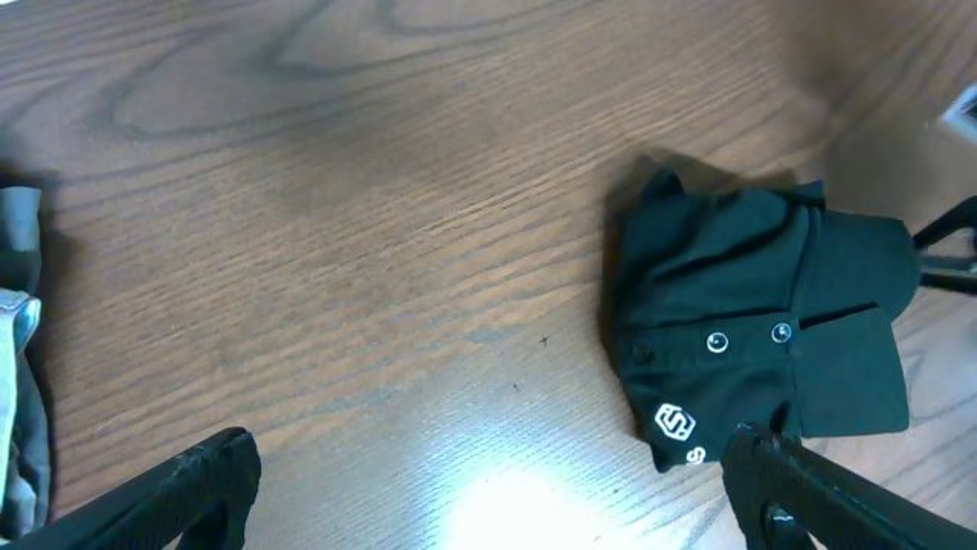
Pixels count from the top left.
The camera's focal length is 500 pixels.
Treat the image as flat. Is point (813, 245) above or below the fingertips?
Point (813, 245) appears above the fingertips in the image.
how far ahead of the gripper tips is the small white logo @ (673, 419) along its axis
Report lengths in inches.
7.0 in ahead.
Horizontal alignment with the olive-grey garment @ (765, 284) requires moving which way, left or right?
Right!
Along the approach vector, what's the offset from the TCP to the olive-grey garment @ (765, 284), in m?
Approximately 0.221 m.
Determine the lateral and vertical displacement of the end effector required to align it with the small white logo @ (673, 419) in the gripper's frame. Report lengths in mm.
Aligning the claw with the small white logo @ (673, 419) in the gripper frame takes 119 mm to the right and 154 mm down.
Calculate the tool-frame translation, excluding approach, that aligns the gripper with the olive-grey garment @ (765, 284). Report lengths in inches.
Move the gripper 7.1 in to the right and 3.1 in down.
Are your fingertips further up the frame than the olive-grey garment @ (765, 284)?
No.
